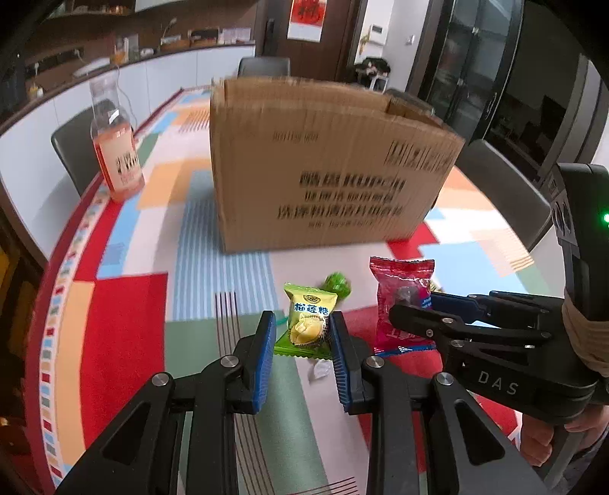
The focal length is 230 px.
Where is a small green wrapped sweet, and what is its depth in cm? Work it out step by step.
Position in the image: (337, 284)
Edges: (326, 277), (348, 295)
Size in the image = sqrt((348 - 326)^2 + (295 - 277)^2) = 28 px
Physical size: about 2.7 cm
Depth = focal length * physical size / size in the image = 230 * 2.7 / 28 = 22.2 cm
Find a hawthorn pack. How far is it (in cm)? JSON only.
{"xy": [400, 289], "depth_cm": 15.8}
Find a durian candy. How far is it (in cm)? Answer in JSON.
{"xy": [307, 322], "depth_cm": 12.7}
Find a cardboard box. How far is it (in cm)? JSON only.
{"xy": [327, 164], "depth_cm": 17.2}
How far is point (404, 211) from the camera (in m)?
0.236
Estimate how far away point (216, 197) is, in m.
0.178
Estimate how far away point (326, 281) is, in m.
0.213
